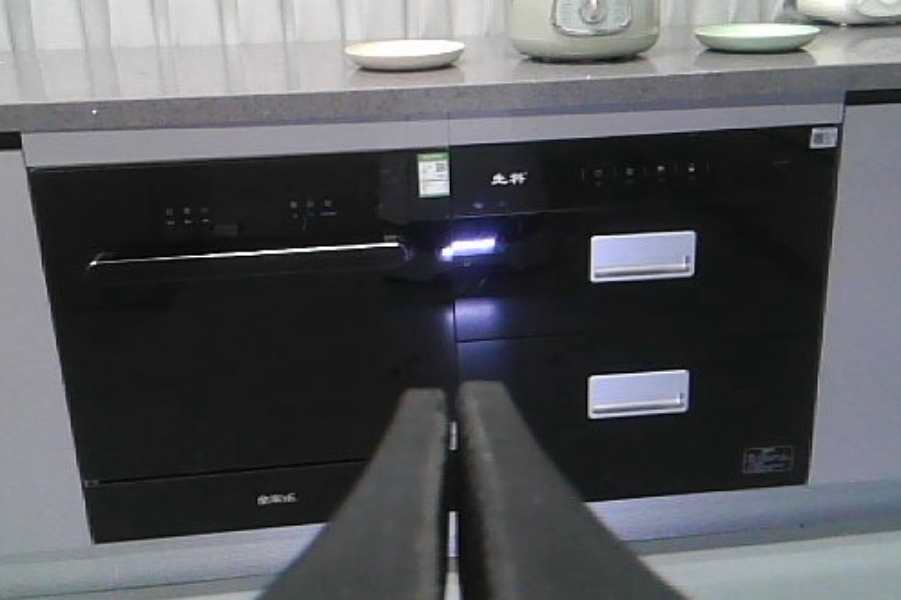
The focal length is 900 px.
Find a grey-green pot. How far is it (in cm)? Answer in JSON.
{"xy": [586, 17], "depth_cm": 135.3}
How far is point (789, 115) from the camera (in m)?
1.329
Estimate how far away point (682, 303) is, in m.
1.413
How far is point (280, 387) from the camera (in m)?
1.382
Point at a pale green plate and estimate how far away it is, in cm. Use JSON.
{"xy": [756, 37], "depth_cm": 142.0}
